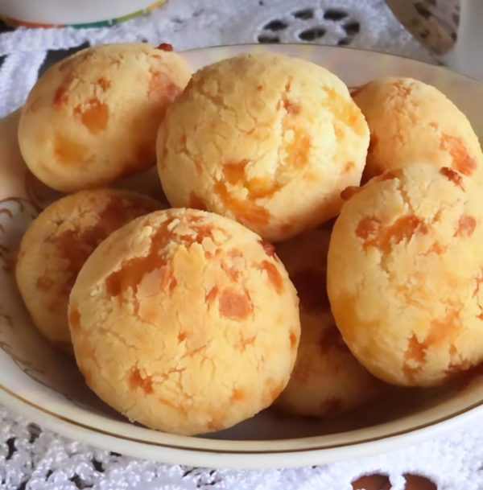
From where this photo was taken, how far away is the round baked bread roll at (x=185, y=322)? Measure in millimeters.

290

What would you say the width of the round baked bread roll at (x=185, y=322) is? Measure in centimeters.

6.0

